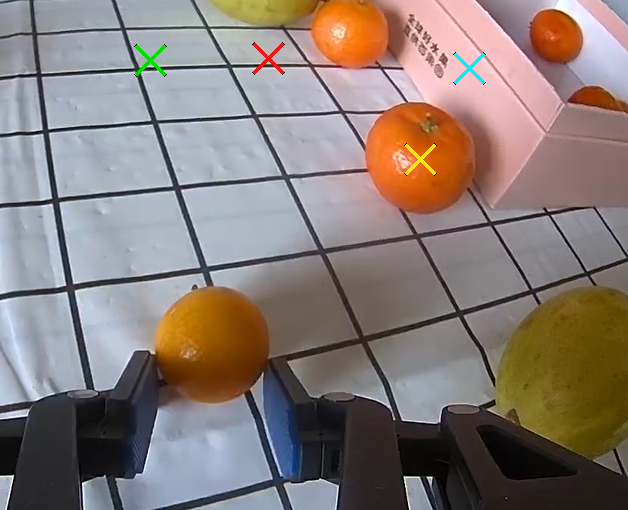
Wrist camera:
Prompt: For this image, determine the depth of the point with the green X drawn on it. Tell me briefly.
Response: 10.2 in or so.

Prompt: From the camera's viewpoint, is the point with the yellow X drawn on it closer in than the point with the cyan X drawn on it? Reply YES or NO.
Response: YES

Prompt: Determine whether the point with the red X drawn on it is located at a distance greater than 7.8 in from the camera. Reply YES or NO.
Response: YES

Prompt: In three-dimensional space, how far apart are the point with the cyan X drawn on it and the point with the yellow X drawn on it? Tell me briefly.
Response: My estimate is 3.3 in.

